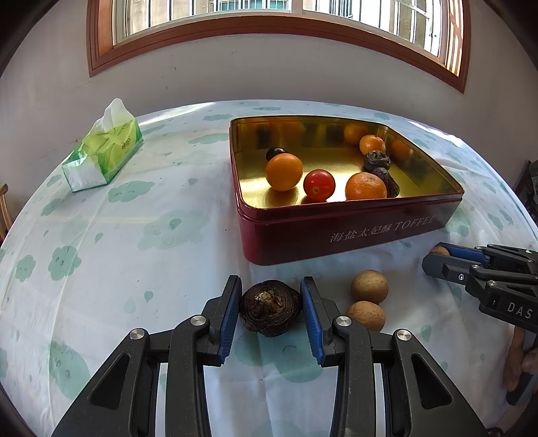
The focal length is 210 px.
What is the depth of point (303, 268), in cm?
14.4
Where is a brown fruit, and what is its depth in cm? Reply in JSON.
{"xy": [369, 314], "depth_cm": 9.9}
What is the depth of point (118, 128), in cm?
22.8
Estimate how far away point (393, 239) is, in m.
0.161
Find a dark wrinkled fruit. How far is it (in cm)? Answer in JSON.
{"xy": [269, 307], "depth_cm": 10.2}
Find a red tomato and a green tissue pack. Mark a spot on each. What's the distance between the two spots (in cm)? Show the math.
Red tomato: pixel (318, 185), depth ≈ 17.8 cm
Green tissue pack: pixel (114, 138), depth ≈ 22.3 cm
Gap in the image plane ≈ 29.1 cm
Depth gap = 22.3 - 17.8 = 4.5 cm
Total distance = sqrt(gap in the image plane^2 + depth gap^2) = sqrt(29.1^2 + 4.5^2) = 29.4 cm
